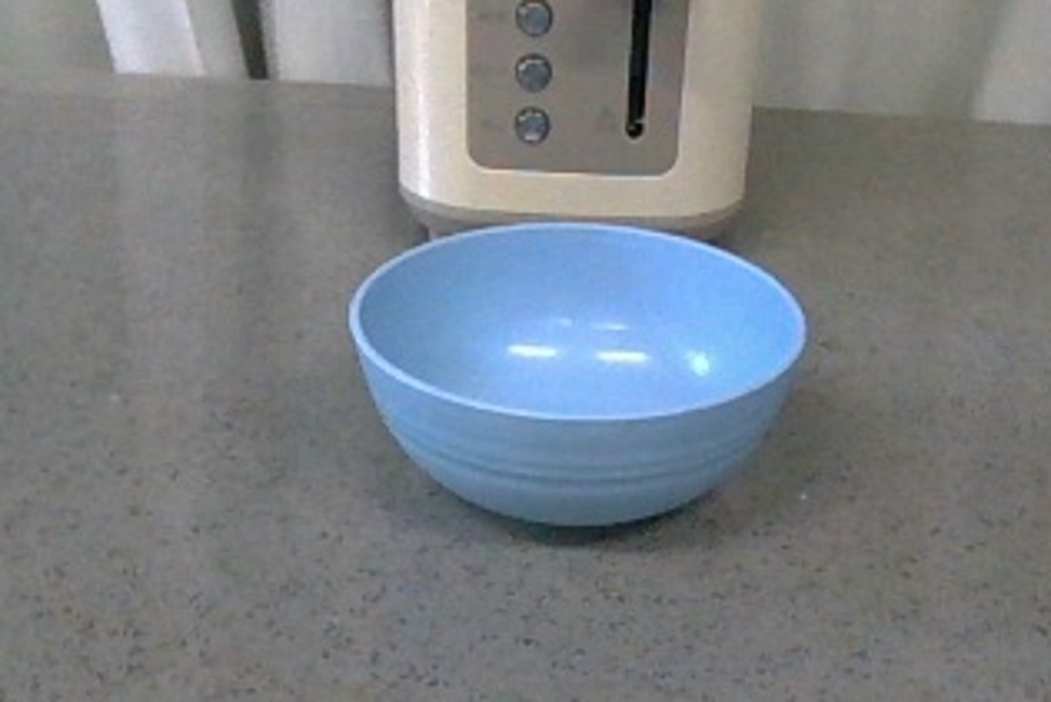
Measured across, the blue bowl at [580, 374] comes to 11.7 cm.
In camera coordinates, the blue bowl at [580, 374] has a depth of 45.7 cm.
